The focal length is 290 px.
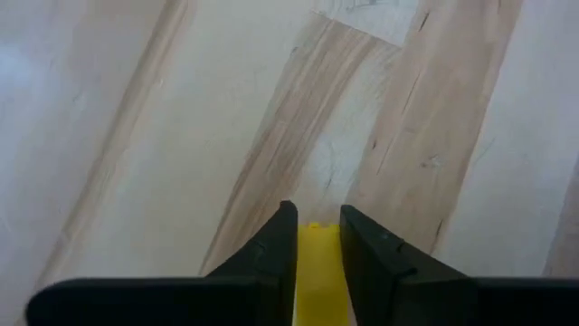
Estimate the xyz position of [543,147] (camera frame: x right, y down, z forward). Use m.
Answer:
(0.113, -0.009, 0.130)

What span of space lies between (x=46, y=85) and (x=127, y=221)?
0.205 ft

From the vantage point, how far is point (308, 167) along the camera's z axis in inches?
4.76

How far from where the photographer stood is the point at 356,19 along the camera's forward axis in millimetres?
127

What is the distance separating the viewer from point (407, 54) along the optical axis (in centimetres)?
12.8

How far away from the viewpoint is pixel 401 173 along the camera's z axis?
0.124 metres

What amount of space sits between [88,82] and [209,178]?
0.062 meters

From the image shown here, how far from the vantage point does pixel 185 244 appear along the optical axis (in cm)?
11.5

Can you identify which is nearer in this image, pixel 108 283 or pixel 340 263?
pixel 108 283

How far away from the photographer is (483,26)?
0.132 meters

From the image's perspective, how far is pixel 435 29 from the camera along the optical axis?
13.0 cm

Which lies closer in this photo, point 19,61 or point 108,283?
point 108,283

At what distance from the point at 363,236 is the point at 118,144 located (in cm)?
9.9

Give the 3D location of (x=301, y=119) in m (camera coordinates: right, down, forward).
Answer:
(0.004, -0.019, 0.122)

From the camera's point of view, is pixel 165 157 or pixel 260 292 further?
pixel 165 157

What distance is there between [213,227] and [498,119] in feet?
0.432

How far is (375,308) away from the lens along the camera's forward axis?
69 millimetres
